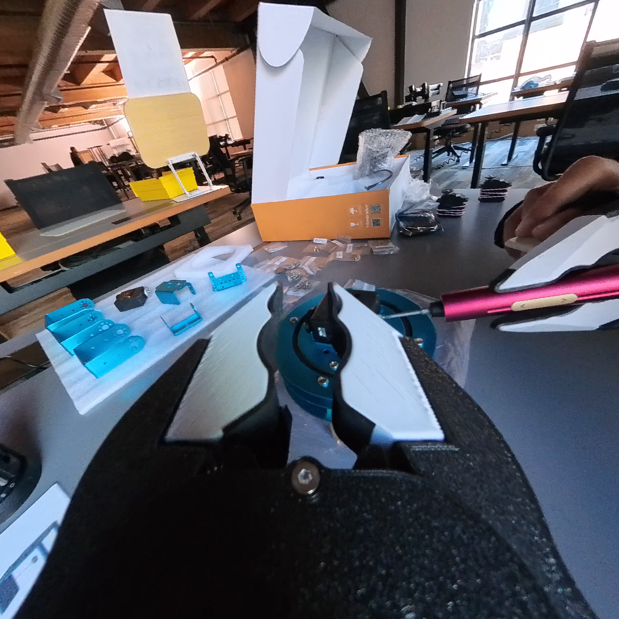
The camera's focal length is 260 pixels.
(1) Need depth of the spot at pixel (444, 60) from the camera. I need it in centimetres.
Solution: 475.4 cm.
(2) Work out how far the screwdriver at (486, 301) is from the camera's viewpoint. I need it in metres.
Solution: 0.160 m.
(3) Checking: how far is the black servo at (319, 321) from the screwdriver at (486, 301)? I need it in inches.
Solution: 4.1 in.
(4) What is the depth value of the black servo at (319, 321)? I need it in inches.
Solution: 7.0 in.
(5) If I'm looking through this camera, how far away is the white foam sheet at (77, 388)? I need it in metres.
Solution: 0.312 m.
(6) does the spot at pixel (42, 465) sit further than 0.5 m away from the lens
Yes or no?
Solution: No.
